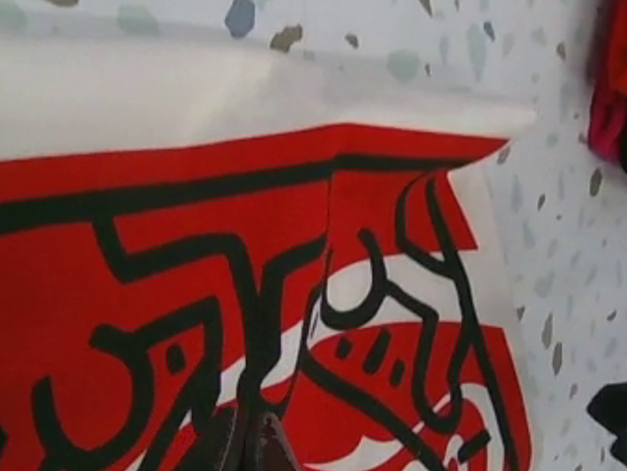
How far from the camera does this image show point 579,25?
43.5cm

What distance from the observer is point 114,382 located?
0.197 metres

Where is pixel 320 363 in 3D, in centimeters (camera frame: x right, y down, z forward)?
(0.3, 4.6, 25.9)

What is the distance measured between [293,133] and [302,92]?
0.016m

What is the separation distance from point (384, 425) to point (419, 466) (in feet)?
0.076

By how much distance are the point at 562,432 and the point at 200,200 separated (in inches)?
13.02

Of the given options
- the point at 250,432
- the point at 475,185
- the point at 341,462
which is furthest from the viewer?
the point at 475,185

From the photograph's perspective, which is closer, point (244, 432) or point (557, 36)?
point (244, 432)

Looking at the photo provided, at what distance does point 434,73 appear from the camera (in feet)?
1.122

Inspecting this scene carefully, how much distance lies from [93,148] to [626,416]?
196 millimetres

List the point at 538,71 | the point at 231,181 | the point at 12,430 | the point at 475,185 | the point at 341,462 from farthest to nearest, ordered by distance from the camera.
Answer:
the point at 538,71
the point at 475,185
the point at 341,462
the point at 231,181
the point at 12,430

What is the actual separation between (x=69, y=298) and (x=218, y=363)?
0.056 meters

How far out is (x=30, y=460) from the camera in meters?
0.176

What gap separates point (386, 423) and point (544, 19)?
250mm

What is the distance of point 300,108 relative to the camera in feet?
0.780

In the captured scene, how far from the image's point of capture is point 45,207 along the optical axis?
18.2cm

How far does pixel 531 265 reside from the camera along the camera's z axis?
1.356 feet

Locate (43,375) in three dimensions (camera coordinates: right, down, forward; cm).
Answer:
(-6.9, 3.5, 18.0)

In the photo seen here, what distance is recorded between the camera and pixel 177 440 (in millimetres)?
215

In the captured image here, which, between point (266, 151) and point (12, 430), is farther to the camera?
point (266, 151)

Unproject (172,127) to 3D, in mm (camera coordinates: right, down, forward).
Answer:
(-43, -32, 220)

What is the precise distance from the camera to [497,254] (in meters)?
0.330

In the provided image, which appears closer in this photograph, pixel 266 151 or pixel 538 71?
pixel 266 151
